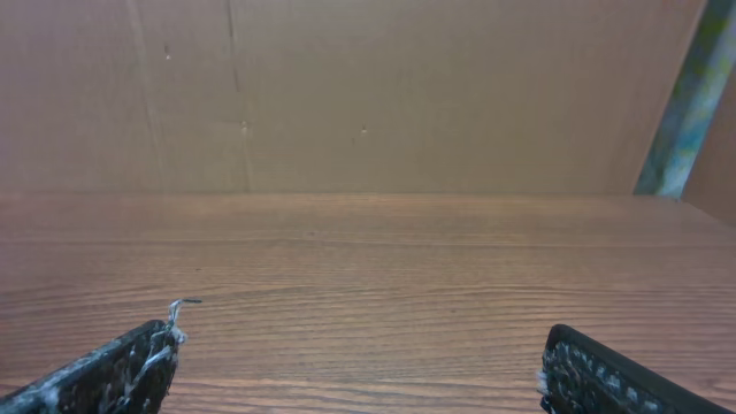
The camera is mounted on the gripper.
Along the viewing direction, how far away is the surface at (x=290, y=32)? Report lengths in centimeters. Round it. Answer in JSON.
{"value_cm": 53}

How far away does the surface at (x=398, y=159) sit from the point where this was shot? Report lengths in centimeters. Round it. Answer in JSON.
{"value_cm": 61}

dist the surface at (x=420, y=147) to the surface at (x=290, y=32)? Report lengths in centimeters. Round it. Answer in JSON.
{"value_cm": 26}

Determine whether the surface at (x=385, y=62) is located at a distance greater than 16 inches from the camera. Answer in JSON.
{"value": true}

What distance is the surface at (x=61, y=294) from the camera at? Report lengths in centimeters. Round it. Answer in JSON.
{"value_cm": 39}

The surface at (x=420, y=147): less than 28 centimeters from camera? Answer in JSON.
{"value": false}

